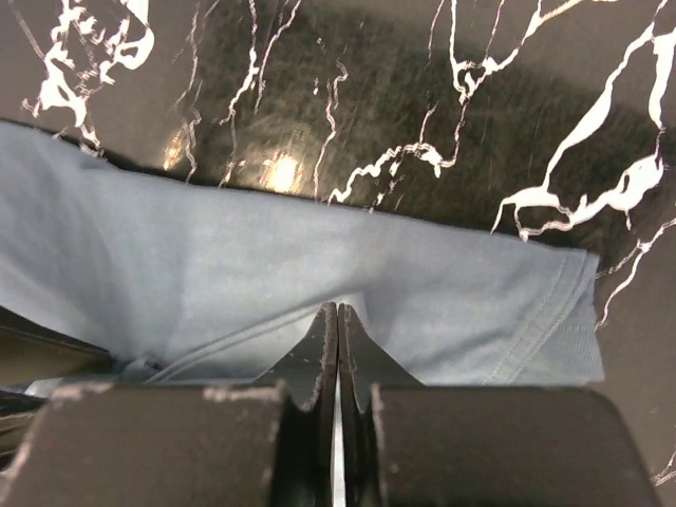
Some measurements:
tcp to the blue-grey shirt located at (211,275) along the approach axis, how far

4.0 cm

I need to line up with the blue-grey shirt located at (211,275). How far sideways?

left: 6.0 cm

